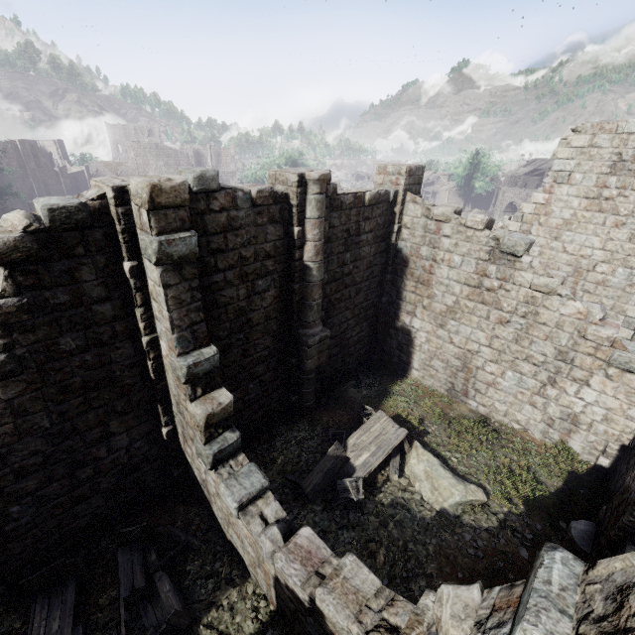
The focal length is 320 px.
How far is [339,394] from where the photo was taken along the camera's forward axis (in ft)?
43.0

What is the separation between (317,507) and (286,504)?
85 cm

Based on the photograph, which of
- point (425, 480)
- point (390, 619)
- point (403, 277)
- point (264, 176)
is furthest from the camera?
point (264, 176)

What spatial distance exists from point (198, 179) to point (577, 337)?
10.9 meters

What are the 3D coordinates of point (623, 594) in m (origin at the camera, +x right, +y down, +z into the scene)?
(1.98, 1.79, 2.05)

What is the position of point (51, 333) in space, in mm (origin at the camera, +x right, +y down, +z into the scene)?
(-4936, 303, 5883)

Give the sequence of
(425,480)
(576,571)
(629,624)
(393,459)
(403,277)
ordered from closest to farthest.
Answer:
(629,624)
(576,571)
(425,480)
(393,459)
(403,277)

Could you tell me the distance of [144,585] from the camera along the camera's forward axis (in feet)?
22.6

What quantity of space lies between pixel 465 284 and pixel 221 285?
26.7 feet

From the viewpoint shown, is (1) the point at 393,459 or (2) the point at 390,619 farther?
(1) the point at 393,459

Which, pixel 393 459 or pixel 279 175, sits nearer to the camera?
pixel 279 175

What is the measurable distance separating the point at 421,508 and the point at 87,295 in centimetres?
945

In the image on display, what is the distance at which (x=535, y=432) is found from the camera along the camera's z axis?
35.5 feet

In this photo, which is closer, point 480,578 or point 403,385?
point 480,578

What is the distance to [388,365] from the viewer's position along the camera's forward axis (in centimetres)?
1480

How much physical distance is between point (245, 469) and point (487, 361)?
29.3ft

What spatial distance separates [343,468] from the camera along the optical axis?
31.4 ft

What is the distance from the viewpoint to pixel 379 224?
38.5 feet

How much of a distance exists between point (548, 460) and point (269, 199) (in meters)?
11.5

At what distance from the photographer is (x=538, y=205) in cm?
1312

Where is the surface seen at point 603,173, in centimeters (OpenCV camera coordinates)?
(1016, -512, 1127)

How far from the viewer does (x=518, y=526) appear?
8.20 metres

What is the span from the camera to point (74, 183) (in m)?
58.9
